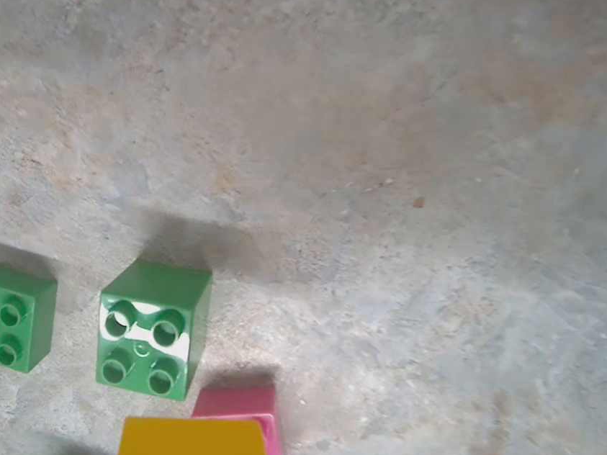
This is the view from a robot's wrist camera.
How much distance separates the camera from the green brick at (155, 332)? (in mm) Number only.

153

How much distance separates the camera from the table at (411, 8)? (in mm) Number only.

173

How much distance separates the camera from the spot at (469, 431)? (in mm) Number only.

203

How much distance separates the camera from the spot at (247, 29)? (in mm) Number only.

172

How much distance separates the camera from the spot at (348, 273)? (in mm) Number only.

190

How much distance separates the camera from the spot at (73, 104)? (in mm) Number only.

176

